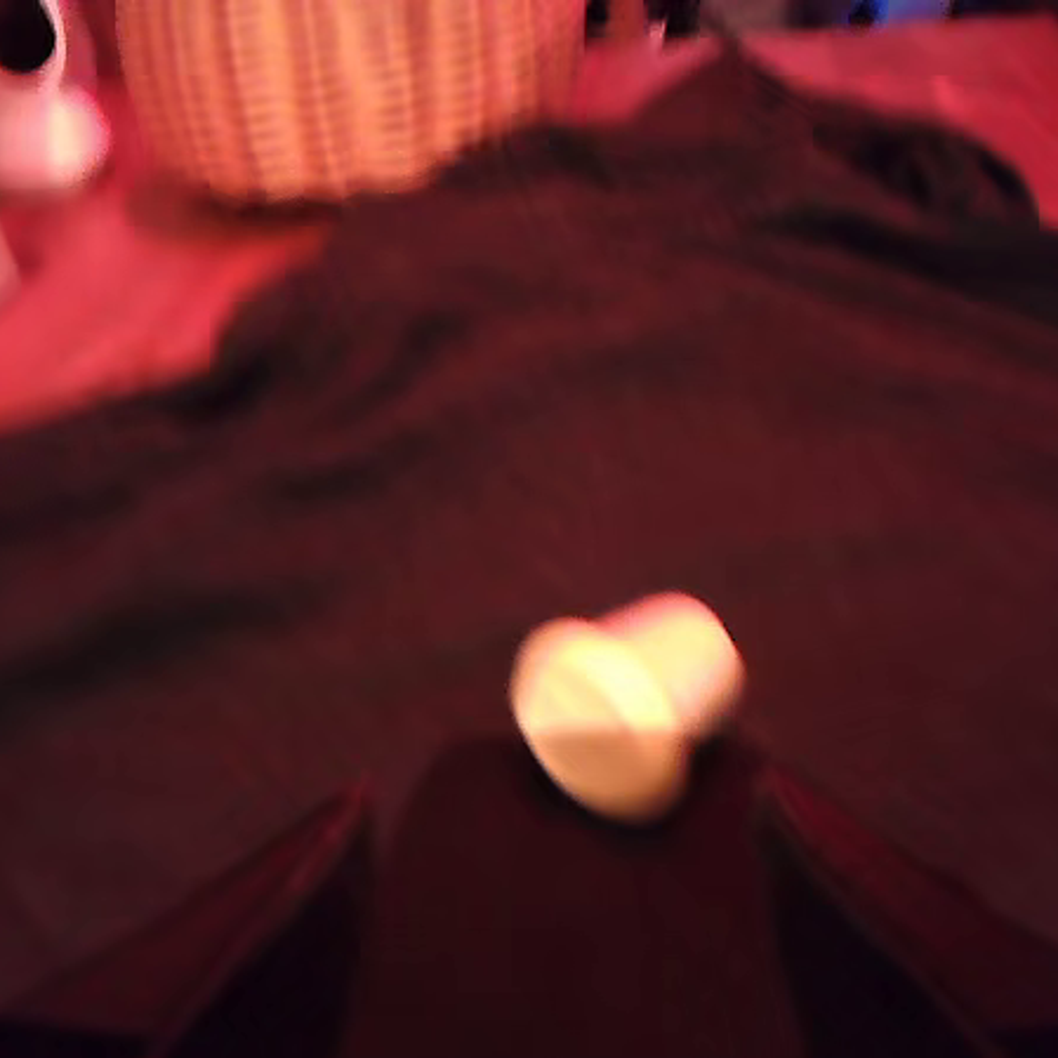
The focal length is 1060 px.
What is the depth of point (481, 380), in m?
0.30
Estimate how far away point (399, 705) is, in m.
0.24
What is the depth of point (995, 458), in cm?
28.2
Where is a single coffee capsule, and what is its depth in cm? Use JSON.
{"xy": [623, 698], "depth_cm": 20.2}
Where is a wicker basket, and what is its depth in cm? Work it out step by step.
Pixel: (349, 97)
Endpoints: (133, 100), (564, 100)
Apparent size = 564 − 133 = 431 px
True size ≈ 20.1 cm
Distance from the camera = focal length × true size ÷ apparent size = 1060 × 20.1 ÷ 431 = 49.4 cm
